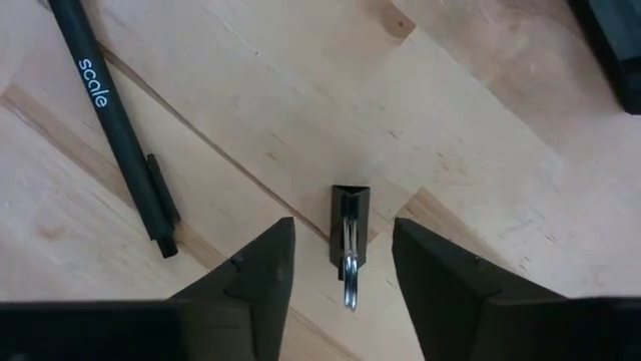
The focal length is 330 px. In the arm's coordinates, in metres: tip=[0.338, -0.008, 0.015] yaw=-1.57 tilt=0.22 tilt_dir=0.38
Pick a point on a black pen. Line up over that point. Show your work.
Black pen: at (111, 122)
Spot straight below the gripper: (350, 224)
Gap right in the picture ≈ -0.092 m
Gap up in the picture ≈ 0.037 m
Picture right, in the arm's axes = (cos(yaw), sin(yaw)) = (cos(-1.57), sin(-1.57)) = (0.001, -1.000)
Picture up, in the arm's axes = (-sin(yaw), cos(yaw)) = (1.000, 0.001)
Move = gap right × picture right + gap up × picture up = -0.092 × (0.001, -1.000) + 0.037 × (1.000, 0.001) = (0.037, 0.092) m
New position = tip + move = (0.338, -0.008) + (0.037, 0.092) = (0.375, 0.084) m
Length of the move = √(0.037² + 0.092²) = 0.099 m
Lined up before moving (within 0.02 m)? 0.099 ≥ 0.02, so no
